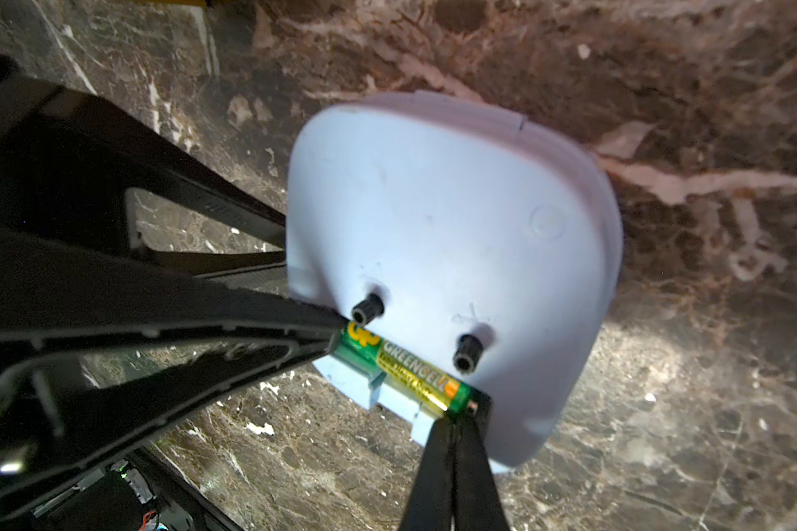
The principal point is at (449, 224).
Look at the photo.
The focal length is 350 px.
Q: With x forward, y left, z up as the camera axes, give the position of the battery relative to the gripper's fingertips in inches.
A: (0.0, 0.5, 0.7)
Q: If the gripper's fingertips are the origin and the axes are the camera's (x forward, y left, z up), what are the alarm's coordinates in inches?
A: (-0.8, 0.1, 2.1)
